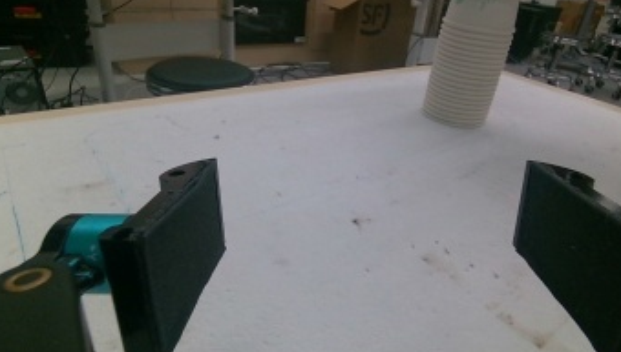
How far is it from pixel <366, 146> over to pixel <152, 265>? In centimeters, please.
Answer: Around 29.8 cm.
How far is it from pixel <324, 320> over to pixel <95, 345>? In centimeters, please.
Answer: Around 9.7 cm.
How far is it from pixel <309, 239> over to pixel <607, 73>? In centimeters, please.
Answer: Around 399.6 cm.
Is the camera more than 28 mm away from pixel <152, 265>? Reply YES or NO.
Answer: YES.
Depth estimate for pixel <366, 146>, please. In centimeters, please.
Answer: Around 35.4 cm.
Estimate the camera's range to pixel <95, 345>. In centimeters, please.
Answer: Around 16.8 cm.
